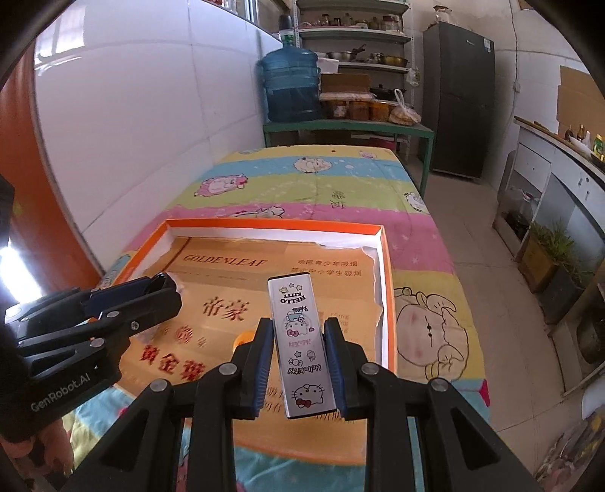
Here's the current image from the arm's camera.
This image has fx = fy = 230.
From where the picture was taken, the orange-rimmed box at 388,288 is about 19.3 centimetres away.
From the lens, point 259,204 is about 37.0 centimetres away.
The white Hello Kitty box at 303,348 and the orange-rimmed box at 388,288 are 11.2 centimetres apart.
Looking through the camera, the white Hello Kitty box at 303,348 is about 11.2 centimetres away.
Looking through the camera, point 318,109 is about 93.4 centimetres away.
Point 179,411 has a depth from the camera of 6.2 centimetres.
